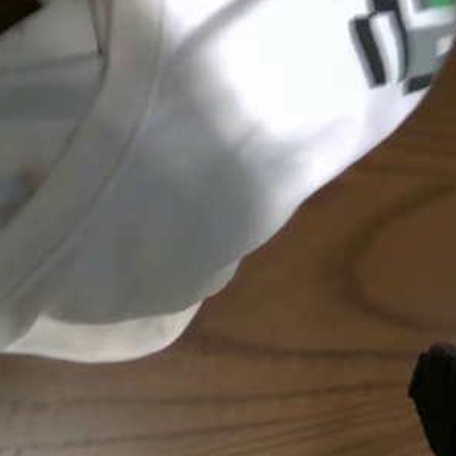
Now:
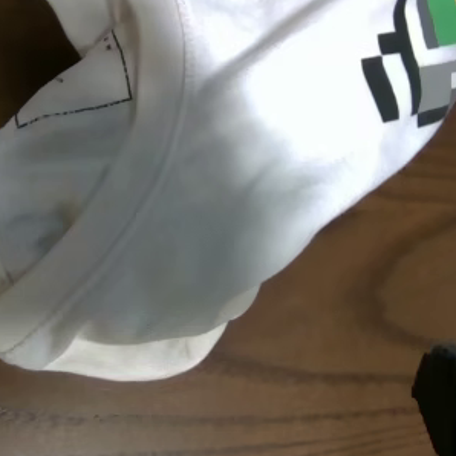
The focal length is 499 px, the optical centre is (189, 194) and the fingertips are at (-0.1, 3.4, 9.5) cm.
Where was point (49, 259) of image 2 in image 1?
[9, 230]
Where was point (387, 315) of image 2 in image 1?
[364, 290]
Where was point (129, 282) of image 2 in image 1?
[100, 257]
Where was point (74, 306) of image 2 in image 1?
[37, 283]
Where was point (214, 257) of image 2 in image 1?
[194, 230]
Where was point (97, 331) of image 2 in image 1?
[63, 310]
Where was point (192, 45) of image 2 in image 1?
out of view
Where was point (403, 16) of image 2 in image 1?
out of view
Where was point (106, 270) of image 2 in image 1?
[74, 242]
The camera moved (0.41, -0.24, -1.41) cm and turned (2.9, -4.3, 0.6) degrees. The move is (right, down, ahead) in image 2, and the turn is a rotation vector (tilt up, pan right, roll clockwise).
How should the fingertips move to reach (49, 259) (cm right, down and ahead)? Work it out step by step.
Same point in image 1: (9, 230)
Lens distortion: small
Corrected for the turn = (9, 230) rotated by (-2.9, 4.3, -0.6) degrees = (50, 256)
Disparity in y = 256 − 259 = -3 px, too small to triangulate
Estimated depth ≈ 14.7 cm
Right of the camera = (x − centre x) × depth / focal length = (49 − 189) × 14.7 / 499 = -4.1 cm
Down from the camera = (y − centre y) × depth / focal length = (259 − 194) × 14.7 / 499 = 1.9 cm
Offset = (right, down, depth) − fingertips = (-4.1, 1.9, 14.7) − (-0.1, 3.4, 9.5) = (-4.0, -1.5, 5.2) cm
Would the fingertips close on that exact spot? no
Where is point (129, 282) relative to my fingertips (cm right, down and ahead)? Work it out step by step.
Same point in image 1: (100, 257)
Lens distortion: small
Corrected for the turn = (100, 257) rotated by (-2.9, 4.3, -0.6) degrees = (138, 283)
Disparity in x = 138 − 129 = 9 px, too small to triangulate
Estimated depth ≈ 14.7 cm
Right of the camera = (x − centre x) × depth / focal length = (129 − 189) × 14.7 / 499 = -1.8 cm
Down from the camera = (y − centre y) × depth / focal length = (282 − 194) × 14.7 / 499 = 2.6 cm
Offset = (right, down, depth) − fingertips = (-1.8, 2.6, 14.7) − (-0.1, 3.4, 9.5) = (-1.7, -0.8, 5.2) cm
Would the fingertips close on that exact spot? no
